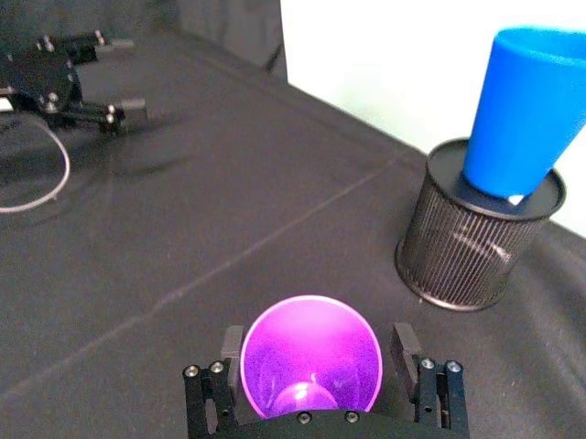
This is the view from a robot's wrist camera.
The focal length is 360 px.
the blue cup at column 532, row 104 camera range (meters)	0.176
